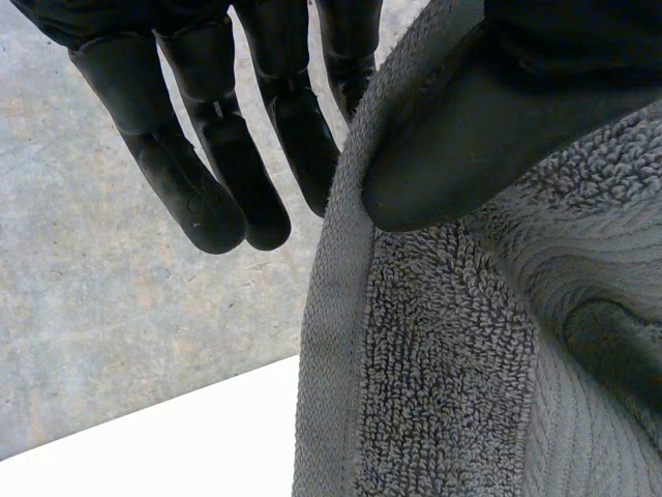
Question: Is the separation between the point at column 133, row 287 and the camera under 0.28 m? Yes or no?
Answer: No

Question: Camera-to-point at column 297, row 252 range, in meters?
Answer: 0.608

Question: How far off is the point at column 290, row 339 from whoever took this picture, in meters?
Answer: 0.607

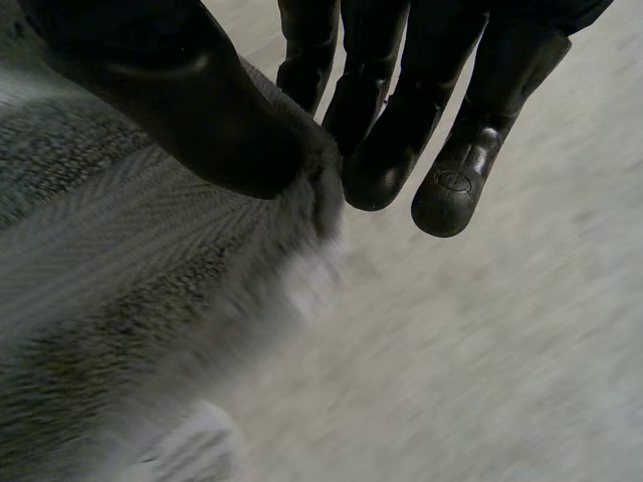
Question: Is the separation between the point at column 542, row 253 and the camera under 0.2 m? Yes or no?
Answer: No

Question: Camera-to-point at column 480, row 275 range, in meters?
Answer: 0.555

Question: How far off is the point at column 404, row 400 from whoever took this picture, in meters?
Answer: 0.539

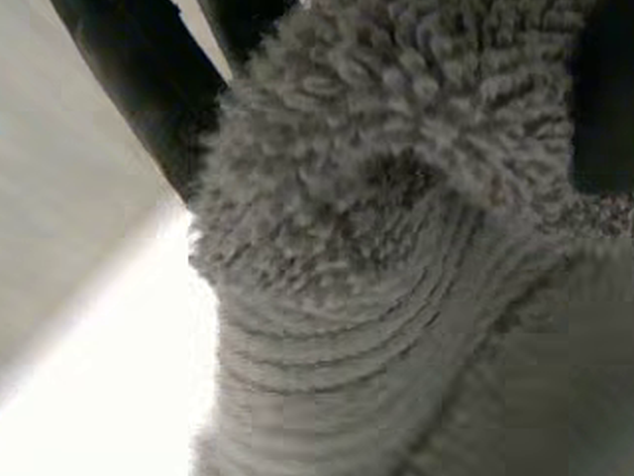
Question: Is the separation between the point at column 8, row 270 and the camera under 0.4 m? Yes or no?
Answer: No

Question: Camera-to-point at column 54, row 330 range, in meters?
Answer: 0.642

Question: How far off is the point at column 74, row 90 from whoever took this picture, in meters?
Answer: 0.639

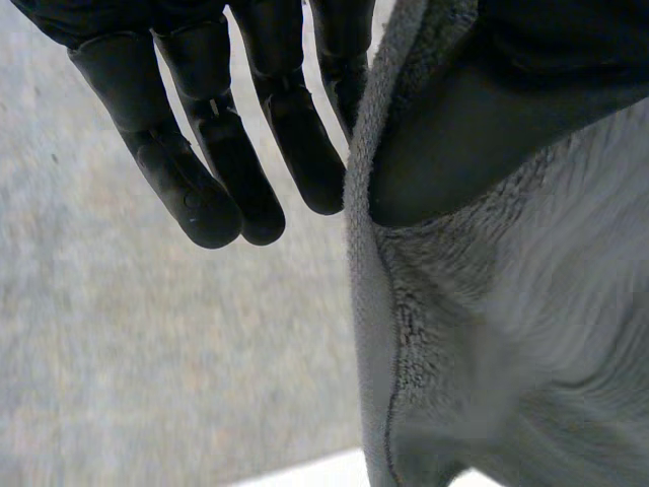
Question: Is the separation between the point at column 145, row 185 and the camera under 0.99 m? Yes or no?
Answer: Yes

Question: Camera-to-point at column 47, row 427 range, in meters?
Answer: 0.485

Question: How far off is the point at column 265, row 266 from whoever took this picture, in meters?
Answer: 0.574

